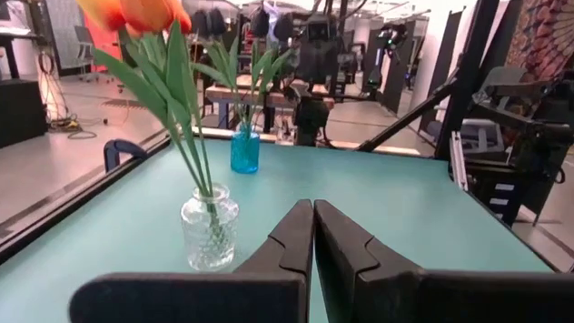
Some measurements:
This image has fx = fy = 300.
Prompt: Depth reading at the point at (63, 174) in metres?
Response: 2.45 meters.

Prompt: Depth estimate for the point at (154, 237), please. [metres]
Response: 0.43 meters.

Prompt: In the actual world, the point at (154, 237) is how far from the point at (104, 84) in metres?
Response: 6.54 meters.

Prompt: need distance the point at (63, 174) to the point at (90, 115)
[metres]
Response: 1.92 meters.

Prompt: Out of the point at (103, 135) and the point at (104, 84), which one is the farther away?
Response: The point at (104, 84).

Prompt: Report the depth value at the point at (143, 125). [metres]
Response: 3.83 meters.

